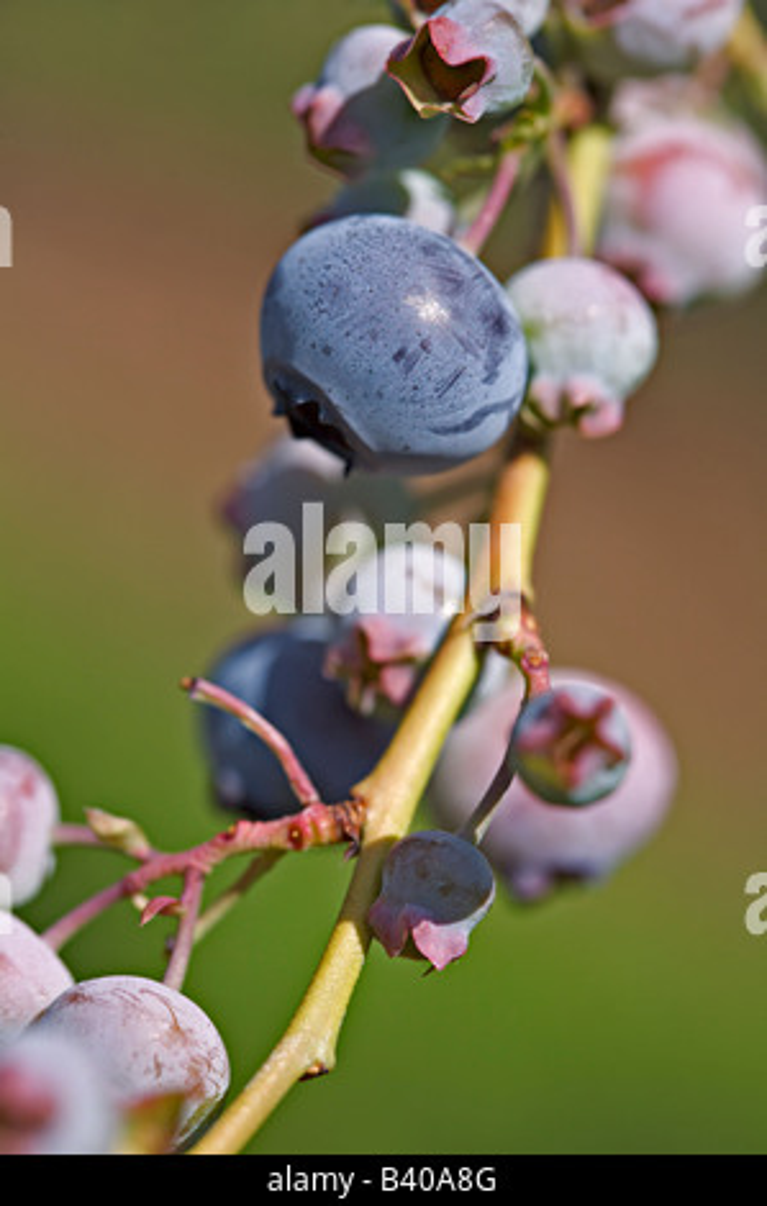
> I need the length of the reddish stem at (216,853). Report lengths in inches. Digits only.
0.7
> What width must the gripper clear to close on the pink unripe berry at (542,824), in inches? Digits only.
0.6
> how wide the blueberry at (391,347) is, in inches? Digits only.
0.6
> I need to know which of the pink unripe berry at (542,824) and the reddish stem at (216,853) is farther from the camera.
pink unripe berry
